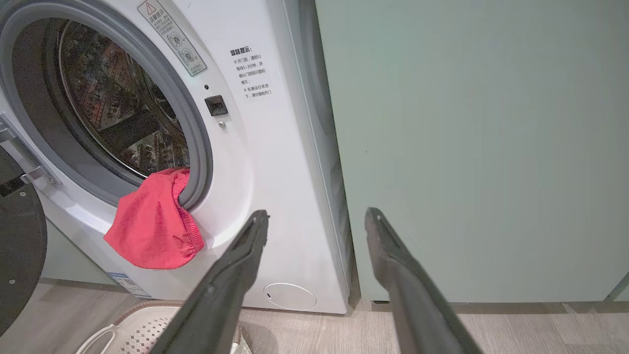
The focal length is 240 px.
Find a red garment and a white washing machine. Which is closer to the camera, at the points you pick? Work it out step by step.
Red garment: pixel (154, 235), depth: about 39.9 cm
White washing machine: pixel (186, 104), depth: about 29.8 cm
Depths: 29.8 < 39.9
Answer: white washing machine
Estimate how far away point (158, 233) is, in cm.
40.2
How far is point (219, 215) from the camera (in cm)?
41.2
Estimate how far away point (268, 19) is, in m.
0.21
